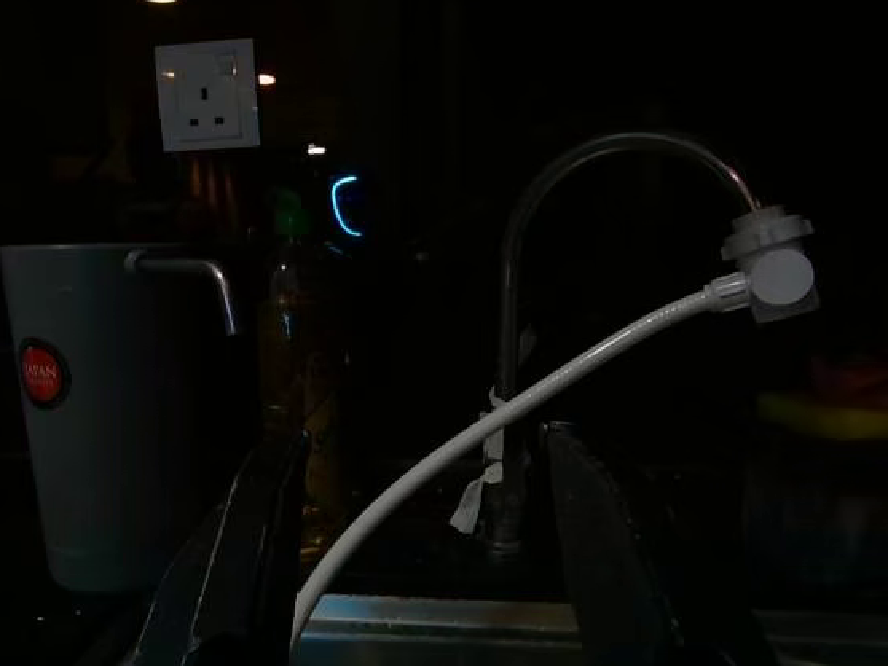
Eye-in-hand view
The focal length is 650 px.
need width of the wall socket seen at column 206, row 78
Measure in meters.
0.081 meters

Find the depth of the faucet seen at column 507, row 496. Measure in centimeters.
44.4 centimeters

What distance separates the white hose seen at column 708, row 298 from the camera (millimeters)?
343 millimeters

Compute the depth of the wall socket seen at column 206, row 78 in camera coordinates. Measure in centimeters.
51.9 centimeters

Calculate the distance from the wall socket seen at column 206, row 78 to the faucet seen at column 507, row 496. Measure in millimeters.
396 millimeters

